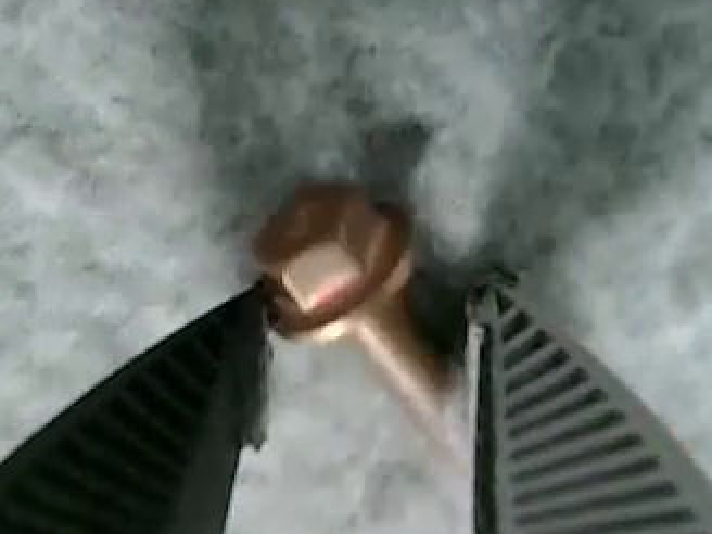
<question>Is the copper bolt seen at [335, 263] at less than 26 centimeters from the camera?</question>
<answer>yes</answer>
